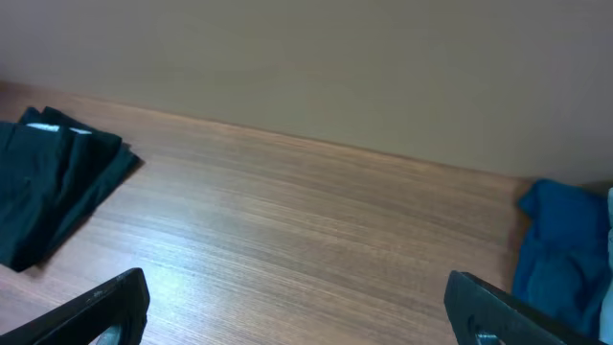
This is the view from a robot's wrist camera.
Determine the axial distance between the fingertips and the blue garment near column 562, row 272. approx. 21.1 cm
Before grasping the blue garment near column 562, row 272, does the gripper need to go left? Reply YES or NO. NO
